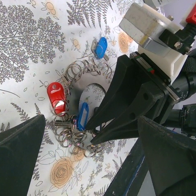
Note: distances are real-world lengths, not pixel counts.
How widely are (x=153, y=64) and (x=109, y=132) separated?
0.330ft

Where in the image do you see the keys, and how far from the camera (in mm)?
(57, 97), 214 mm

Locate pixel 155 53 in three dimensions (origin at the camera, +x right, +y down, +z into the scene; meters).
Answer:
(0.049, -0.039, 0.138)

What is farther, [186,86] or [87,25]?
[87,25]

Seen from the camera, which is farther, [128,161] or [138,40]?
[128,161]

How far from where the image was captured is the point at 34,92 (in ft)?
0.630

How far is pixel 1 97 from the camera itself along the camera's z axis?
0.162 m

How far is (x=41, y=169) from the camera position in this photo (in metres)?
0.198

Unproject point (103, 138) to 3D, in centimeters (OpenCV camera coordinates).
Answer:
(0.8, 5.7, 22.2)

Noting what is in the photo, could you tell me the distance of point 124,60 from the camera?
0.610 feet

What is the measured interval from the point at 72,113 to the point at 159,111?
11.9 centimetres

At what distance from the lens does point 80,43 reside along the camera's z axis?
0.257 metres

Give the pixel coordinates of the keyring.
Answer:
(87,81)

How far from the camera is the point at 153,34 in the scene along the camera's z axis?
0.122 m

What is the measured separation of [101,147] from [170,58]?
0.660ft

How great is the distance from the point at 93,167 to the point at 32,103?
16.0 cm

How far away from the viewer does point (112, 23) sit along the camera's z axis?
330 millimetres

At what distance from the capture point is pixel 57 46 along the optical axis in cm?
22.0

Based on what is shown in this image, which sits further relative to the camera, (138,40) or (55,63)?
(55,63)
